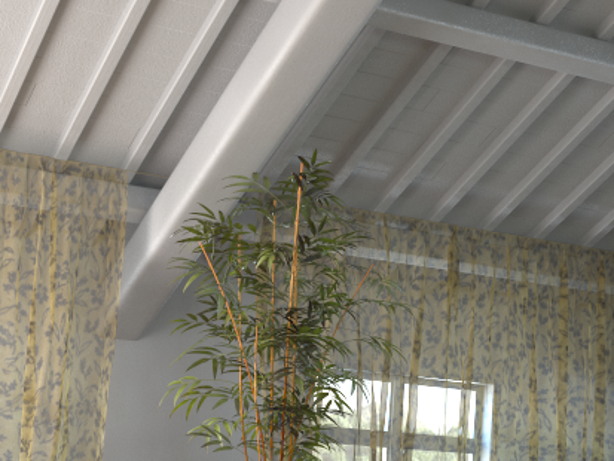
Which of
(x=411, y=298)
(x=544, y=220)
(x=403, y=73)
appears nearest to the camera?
(x=403, y=73)

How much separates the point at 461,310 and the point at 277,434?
94.8 inches

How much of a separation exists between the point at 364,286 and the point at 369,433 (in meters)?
1.47

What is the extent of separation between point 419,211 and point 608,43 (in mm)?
1891

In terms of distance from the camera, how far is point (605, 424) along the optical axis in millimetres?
13652

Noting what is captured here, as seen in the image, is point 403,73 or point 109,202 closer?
point 403,73

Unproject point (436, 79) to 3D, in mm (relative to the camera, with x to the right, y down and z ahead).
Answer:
(748, -870, 7644)

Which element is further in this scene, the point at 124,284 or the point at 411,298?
the point at 411,298

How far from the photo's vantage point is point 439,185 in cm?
856

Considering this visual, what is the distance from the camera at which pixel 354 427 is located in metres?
12.3

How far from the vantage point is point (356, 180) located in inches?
330

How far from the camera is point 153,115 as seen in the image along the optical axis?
7.50m

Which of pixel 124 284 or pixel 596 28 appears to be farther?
pixel 124 284

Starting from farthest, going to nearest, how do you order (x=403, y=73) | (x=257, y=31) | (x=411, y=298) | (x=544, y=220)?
(x=411, y=298)
(x=544, y=220)
(x=403, y=73)
(x=257, y=31)

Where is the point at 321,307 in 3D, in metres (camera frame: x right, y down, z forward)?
(0.08, 0.39, 6.67)

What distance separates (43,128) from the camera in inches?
296

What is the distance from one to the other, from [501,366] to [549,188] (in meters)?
4.92

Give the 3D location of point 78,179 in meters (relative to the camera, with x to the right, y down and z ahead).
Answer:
(-2.33, -0.52, 13.48)

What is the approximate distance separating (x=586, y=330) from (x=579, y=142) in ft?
20.4

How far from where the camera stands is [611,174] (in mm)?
8739

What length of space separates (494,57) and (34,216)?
7242 millimetres

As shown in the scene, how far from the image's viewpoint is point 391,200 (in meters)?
8.51

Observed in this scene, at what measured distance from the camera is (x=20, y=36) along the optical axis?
6875 millimetres
